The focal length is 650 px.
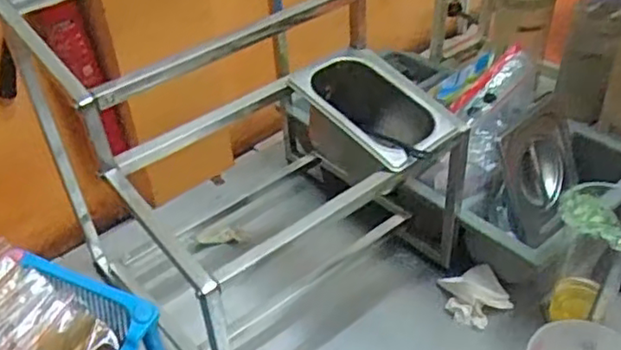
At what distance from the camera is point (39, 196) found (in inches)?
78.07

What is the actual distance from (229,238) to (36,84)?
337mm

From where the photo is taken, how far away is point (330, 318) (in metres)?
0.814

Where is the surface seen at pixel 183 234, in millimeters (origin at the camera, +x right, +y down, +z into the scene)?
(-180, 84, 920)

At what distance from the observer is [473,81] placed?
35.21 inches

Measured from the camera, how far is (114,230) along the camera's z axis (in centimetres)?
89.4

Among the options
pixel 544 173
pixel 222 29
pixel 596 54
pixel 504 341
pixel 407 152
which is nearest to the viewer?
pixel 407 152

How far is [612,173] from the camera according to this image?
0.909m

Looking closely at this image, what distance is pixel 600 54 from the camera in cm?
99.4

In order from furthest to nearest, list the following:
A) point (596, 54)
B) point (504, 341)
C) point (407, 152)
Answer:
point (596, 54), point (504, 341), point (407, 152)

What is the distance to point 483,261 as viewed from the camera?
83.5 cm

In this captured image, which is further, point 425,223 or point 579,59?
point 579,59

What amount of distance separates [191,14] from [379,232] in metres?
0.952

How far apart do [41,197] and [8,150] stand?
7.04 inches

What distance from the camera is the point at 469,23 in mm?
1220

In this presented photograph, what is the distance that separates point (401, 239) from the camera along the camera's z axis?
83.2cm

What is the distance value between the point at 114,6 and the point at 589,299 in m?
1.230

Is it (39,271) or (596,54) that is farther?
(596,54)

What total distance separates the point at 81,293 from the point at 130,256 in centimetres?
21.6

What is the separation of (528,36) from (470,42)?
19.7 cm

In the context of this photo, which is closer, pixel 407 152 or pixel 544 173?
pixel 407 152

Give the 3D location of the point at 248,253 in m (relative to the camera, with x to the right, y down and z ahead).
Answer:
(-0.089, 0.113, 0.934)

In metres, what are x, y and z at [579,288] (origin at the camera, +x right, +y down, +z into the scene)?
(0.337, 0.142, 0.826)
